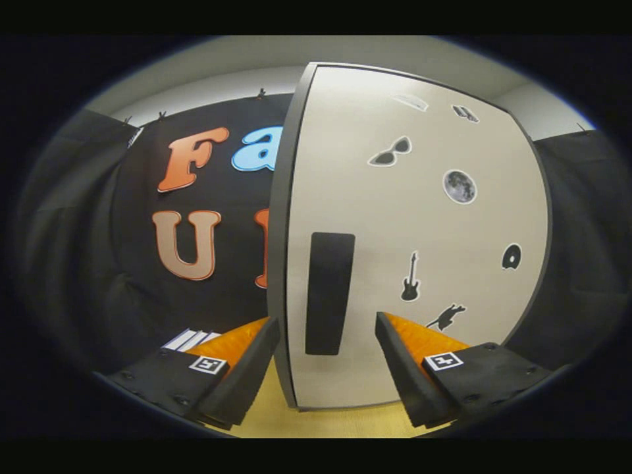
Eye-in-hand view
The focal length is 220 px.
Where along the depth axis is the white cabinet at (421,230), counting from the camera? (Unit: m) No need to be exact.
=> 0.18
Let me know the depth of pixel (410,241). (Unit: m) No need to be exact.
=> 0.18
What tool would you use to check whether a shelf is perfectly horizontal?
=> A spirit level
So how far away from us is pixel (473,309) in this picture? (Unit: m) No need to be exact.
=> 0.20
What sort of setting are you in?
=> A room hung with black curtains
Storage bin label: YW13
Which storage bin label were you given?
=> The storage bin label is YW13.
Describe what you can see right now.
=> I see a large beige panel with stickers such as sunglasses, a moon and a guitar, with big colorful letters on a black curtain to its left and my two gripper fingers in front.
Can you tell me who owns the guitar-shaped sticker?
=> I can't tell from the picture who owns it.
